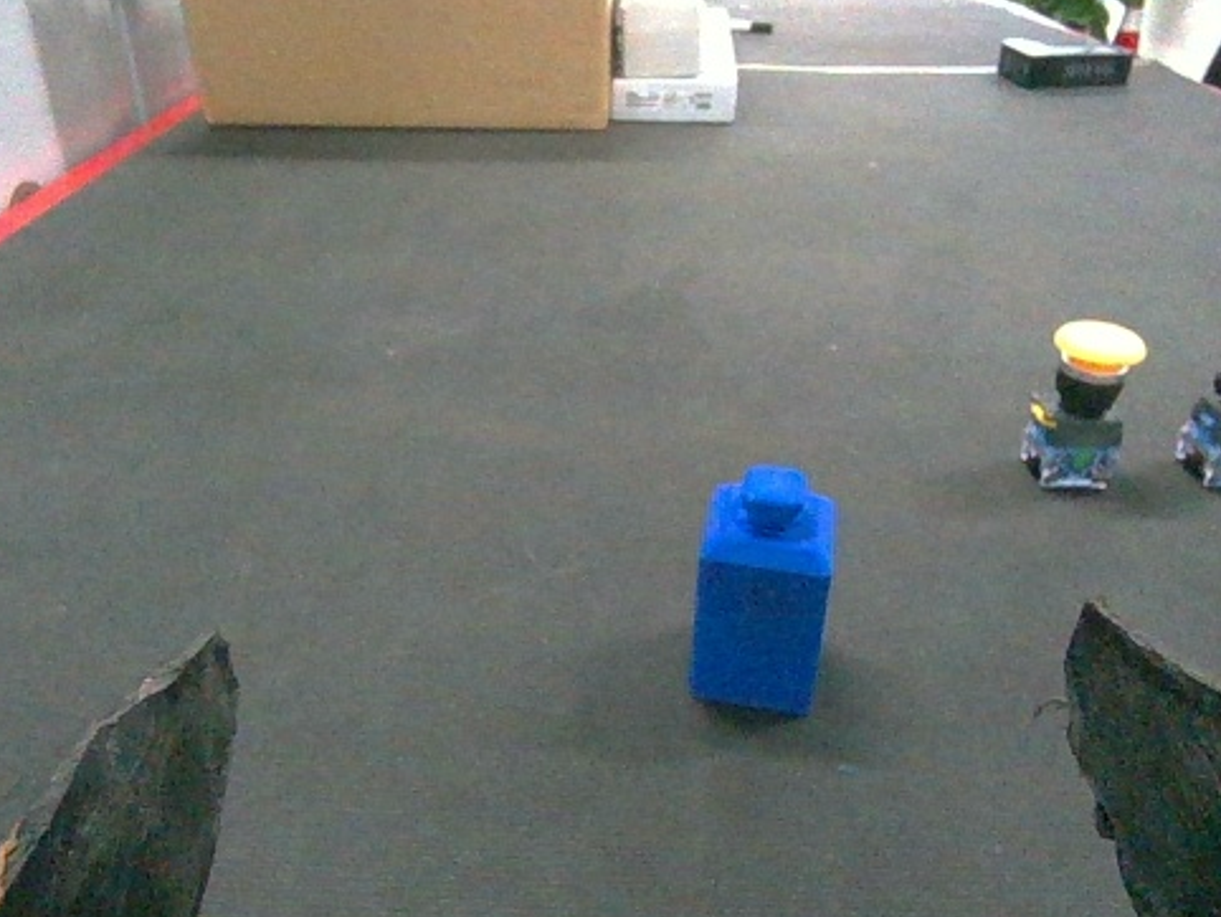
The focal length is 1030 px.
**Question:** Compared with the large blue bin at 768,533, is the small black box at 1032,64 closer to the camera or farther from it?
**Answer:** farther

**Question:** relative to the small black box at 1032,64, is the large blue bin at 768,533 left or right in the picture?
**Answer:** left

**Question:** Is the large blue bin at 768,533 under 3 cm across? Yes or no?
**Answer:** no

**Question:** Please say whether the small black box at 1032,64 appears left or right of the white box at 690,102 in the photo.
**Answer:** right

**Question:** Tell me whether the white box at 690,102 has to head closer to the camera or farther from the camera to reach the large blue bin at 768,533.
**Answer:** closer

